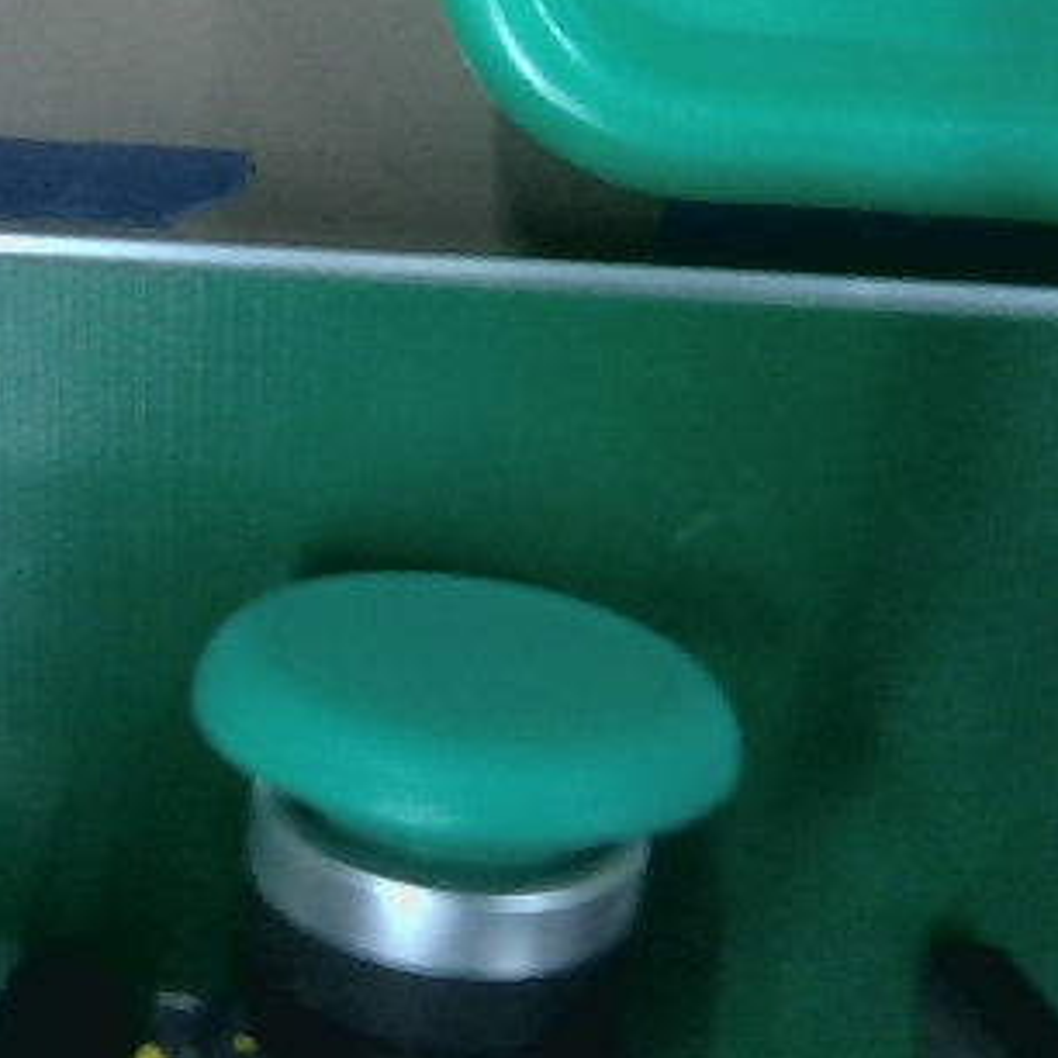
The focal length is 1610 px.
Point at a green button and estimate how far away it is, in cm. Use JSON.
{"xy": [471, 724], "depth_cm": 11.8}
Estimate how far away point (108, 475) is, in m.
0.13
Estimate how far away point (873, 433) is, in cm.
13.0
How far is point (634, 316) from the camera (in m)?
0.13
